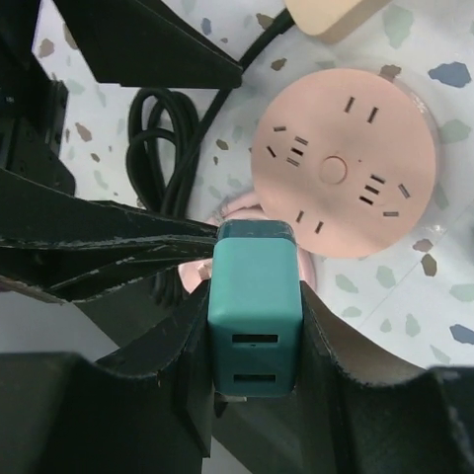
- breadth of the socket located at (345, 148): 10 centimetres
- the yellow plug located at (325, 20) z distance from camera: 18 centimetres
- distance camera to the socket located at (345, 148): 20 centimetres
